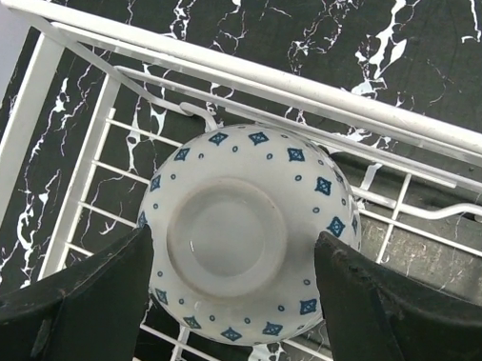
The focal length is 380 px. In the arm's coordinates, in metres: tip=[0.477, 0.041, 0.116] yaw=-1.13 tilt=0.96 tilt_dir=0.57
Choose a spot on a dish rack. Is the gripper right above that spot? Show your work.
Dish rack: at (161, 48)
Where the gripper would land: (231, 240)
Error right in the picture ~ -0.013 m
Error up in the picture ~ 0.061 m
Picture right, in the arm's axes = (cos(yaw), sin(yaw)) = (cos(-1.13), sin(-1.13)) = (0.427, -0.904)
Picture up, in the arm's axes = (-sin(yaw), cos(yaw)) = (0.904, 0.427)
Move = error right * picture right + error up * picture up = -0.013 * (0.427, -0.904) + 0.061 * (0.904, 0.427) = (0.050, 0.038) m
Target = tip + move = (0.477, 0.041) + (0.050, 0.038) = (0.527, 0.079) m
Length of the move = sqrt(0.050**2 + 0.038**2) = 0.063 m
Lined up (within 0.02 m)? 0.063 >= 0.02, so no
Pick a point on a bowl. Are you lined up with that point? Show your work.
Bowl: at (239, 204)
Where the gripper would land: (231, 240)
Error right in the picture ~ 0.004 m
Error up in the picture ~ 0.014 m
Picture right, in the arm's axes = (cos(yaw), sin(yaw)) = (cos(-1.13), sin(-1.13)) = (0.427, -0.904)
Picture up, in the arm's axes = (-sin(yaw), cos(yaw)) = (0.904, 0.427)
Move = error right * picture right + error up * picture up = 0.004 * (0.427, -0.904) + 0.014 * (0.904, 0.427) = (0.014, 0.002) m
Target = tip + move = (0.477, 0.041) + (0.014, 0.002) = (0.491, 0.043) m
Length of the move = sqrt(0.014**2 + 0.002**2) = 0.014 m
Lined up (within 0.02 m)? 0.014 < 0.02, so yes
